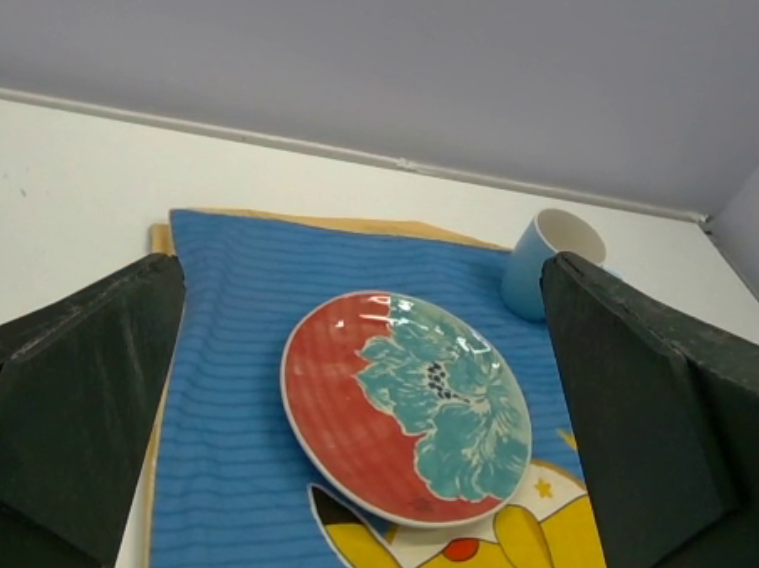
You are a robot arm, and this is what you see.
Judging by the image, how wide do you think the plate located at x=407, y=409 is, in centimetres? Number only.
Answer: 21.0
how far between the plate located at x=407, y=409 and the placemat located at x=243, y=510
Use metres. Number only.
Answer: 0.157
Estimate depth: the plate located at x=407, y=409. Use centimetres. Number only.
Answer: 53.8
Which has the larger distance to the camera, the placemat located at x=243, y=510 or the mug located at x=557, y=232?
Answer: mug
